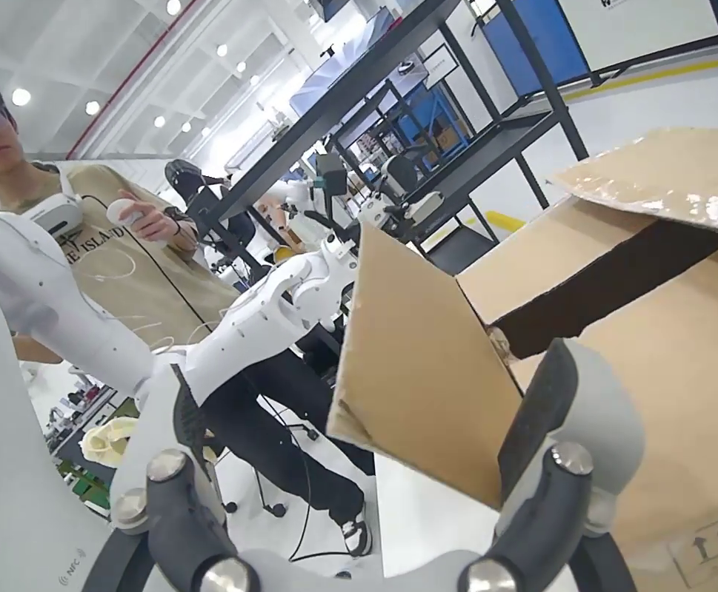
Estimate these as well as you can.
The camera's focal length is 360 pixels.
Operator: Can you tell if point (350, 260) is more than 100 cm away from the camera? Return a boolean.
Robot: false
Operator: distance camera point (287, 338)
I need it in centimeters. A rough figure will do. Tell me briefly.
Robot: From where the picture was taken, point (287, 338) is about 56 cm away.
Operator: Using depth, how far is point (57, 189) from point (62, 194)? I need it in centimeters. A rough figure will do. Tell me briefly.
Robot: As the crow flies, point (57, 189) to point (62, 194) is 7 cm.
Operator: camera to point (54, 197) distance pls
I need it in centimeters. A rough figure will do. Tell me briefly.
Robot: The depth of point (54, 197) is 80 cm.
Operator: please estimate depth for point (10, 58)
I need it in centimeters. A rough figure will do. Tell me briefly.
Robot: The depth of point (10, 58) is 361 cm.
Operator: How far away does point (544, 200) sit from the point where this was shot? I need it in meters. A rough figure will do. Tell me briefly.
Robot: Measured from the camera, point (544, 200) is 1.24 m away.
